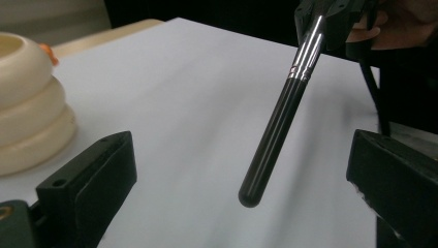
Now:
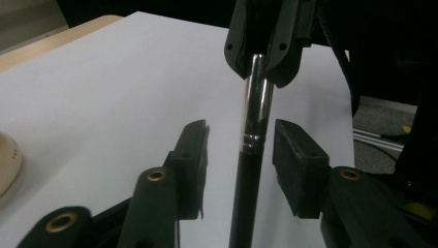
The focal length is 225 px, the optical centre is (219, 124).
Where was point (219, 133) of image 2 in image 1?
[246, 127]
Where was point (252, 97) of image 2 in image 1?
moved
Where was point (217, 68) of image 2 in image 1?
[248, 72]
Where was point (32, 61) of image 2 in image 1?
[87, 51]
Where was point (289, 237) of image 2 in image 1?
[306, 223]
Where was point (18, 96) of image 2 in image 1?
[74, 77]
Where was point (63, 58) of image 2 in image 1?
[112, 50]
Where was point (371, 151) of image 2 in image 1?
hidden
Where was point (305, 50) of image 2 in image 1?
[334, 64]
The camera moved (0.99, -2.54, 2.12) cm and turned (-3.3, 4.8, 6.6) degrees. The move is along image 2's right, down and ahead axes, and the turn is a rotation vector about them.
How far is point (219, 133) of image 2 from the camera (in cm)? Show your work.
In image 1: (246, 127)
Lens distortion: small
With the camera's turn undone = (246, 127) rotated by (3.3, -4.8, -6.6) degrees = (227, 112)
Disparity in y = 112 - 133 = -21 px
Pixels from centre = 112 - 124 = -12 px
Depth = (focal length * move down - pixels from centre * move ahead) / disparity = (225 * (-2.54) - (-12) * 2.12) / (-21) = (-571.5 - (-25.44)) / (-21) = -546.06 / (-21) = 26.0 cm
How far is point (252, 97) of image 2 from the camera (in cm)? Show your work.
In image 1: it moved, so can't triangulate
Depth: about 10.3 cm
